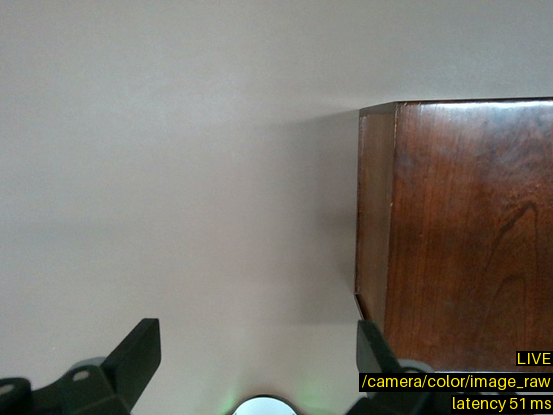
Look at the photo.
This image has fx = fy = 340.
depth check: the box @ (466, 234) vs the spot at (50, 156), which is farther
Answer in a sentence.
Comparing the spot at (50, 156) and the box @ (466, 234), the more distant object is the spot at (50, 156).
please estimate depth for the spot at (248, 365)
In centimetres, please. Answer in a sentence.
The spot at (248, 365) lies at roughly 70.2 cm from the camera.
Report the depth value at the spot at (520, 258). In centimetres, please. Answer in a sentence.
The range from the camera to the spot at (520, 258) is 39.5 cm.
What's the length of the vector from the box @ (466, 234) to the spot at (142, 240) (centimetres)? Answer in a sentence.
Going straight from the box @ (466, 234) to the spot at (142, 240) covers 54.5 cm.
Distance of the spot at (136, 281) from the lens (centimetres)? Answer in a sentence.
The distance between the lens and the spot at (136, 281) is 66.5 cm.
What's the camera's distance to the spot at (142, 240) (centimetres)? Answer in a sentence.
Relative to the camera, the spot at (142, 240) sits at a depth of 64.2 cm.
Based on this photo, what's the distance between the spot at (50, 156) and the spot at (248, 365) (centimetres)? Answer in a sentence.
The spot at (50, 156) and the spot at (248, 365) sit about 56.3 cm from each other.
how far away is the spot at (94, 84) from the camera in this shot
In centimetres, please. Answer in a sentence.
From the lens, the spot at (94, 84) is about 57.4 cm away.
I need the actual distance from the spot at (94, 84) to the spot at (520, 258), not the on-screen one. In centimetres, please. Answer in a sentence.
The straight-line distance between the spot at (94, 84) and the spot at (520, 258) is 69.1 cm.
